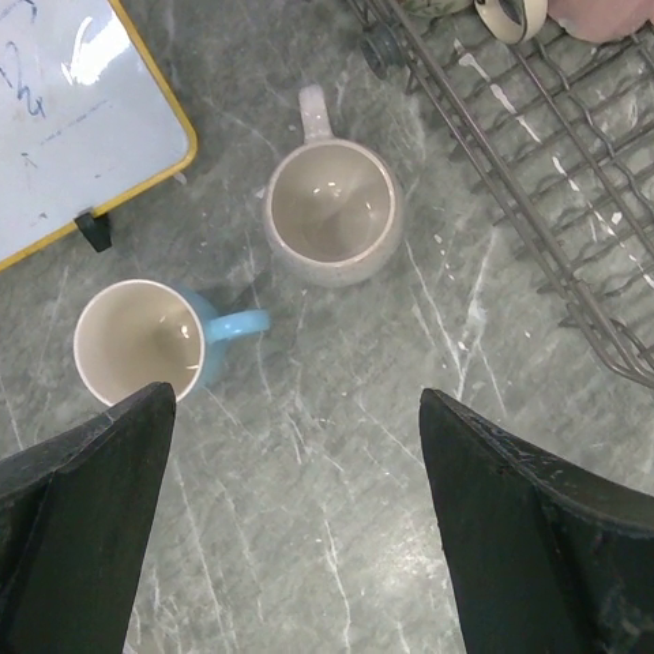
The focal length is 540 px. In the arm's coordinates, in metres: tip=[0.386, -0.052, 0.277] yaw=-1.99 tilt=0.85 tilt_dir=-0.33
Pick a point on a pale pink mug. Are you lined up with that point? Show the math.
Pale pink mug: at (596, 21)
Spot straight below the gripper: (343, 345)
Error right in the image ≈ 0.169 m
Error up in the image ≈ 0.216 m
Image right, in the arm's axes = (cos(yaw), sin(yaw)) = (cos(-1.99), sin(-1.99)) = (-0.407, -0.913)
Image up, in the arm's axes = (-sin(yaw), cos(yaw)) = (0.913, -0.407)
Move = error right × image right + error up × image up = 0.169 × (-0.407, -0.913) + 0.216 × (0.913, -0.407) = (0.128, -0.242) m
New position = tip + move = (0.386, -0.052) + (0.128, -0.242) = (0.514, -0.294) m
Distance to move = √(0.128² + (-0.242)²) = 0.274 m
Lined up (within 0.02 m)? 0.274 ≥ 0.02, so no
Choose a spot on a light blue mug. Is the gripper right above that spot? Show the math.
Light blue mug: at (145, 333)
Spot straight below the gripper: (343, 345)
Error right in the image ≈ -0.157 m
Error up in the image ≈ 0.010 m
Image right, in the arm's axes = (cos(yaw), sin(yaw)) = (cos(-1.99), sin(-1.99)) = (-0.407, -0.913)
Image up, in the arm's axes = (-sin(yaw), cos(yaw)) = (0.913, -0.407)
Move = error right × image right + error up × image up = -0.157 × (-0.407, -0.913) + 0.010 × (0.913, -0.407) = (0.073, 0.139) m
New position = tip + move = (0.386, -0.052) + (0.073, 0.139) = (0.459, 0.087) m
Distance to move = √(0.073² + 0.139²) = 0.157 m
Lined up (within 0.02 m)? 0.157 ≥ 0.02, so no
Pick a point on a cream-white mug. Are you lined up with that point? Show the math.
Cream-white mug: at (333, 198)
Spot straight below the gripper: (343, 345)
Error right in the image ≈ -0.007 m
Error up in the image ≈ 0.111 m
Image right, in the arm's axes = (cos(yaw), sin(yaw)) = (cos(-1.99), sin(-1.99)) = (-0.407, -0.913)
Image up, in the arm's axes = (-sin(yaw), cos(yaw)) = (0.913, -0.407)
Move = error right × image right + error up × image up = -0.007 × (-0.407, -0.913) + 0.111 × (0.913, -0.407) = (0.104, -0.039) m
New position = tip + move = (0.386, -0.052) + (0.104, -0.039) = (0.490, -0.091) m
Distance to move = √(0.104² + (-0.039)²) = 0.111 m
Lined up (within 0.02 m)? 0.111 ≥ 0.02, so no
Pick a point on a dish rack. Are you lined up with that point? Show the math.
Dish rack: at (605, 153)
Spot straight below the gripper: (343, 345)
Error right in the image ≈ 0.189 m
Error up in the image ≈ 0.140 m
Image right, in the arm's axes = (cos(yaw), sin(yaw)) = (cos(-1.99), sin(-1.99)) = (-0.407, -0.913)
Image up, in the arm's axes = (-sin(yaw), cos(yaw)) = (0.913, -0.407)
Move = error right × image right + error up × image up = 0.189 × (-0.407, -0.913) + 0.140 × (0.913, -0.407) = (0.051, -0.230) m
New position = tip + move = (0.386, -0.052) + (0.051, -0.230) = (0.437, -0.282) m
Distance to move = √(0.051² + (-0.230)²) = 0.236 m
Lined up (within 0.02 m)? 0.236 ≥ 0.02, so no
